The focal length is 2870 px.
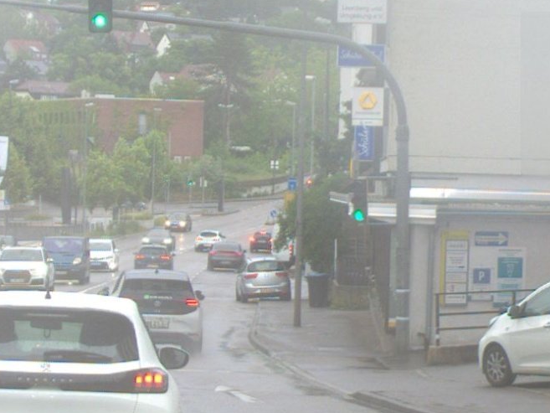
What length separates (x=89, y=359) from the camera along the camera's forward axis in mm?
16523

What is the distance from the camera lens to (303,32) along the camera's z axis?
53.3 m

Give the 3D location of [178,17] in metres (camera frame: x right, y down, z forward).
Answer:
(-1.80, -3.51, 53.61)

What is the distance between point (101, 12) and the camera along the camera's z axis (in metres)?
53.7

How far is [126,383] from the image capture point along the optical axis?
1642 centimetres

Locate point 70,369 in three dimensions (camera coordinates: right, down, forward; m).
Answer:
(-1.17, 0.92, 16.38)

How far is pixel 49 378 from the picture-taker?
644 inches

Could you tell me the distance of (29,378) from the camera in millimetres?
16349

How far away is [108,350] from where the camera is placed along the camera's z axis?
16.5 m

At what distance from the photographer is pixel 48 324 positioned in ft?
54.3

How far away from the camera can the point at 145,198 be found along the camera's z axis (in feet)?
54.2
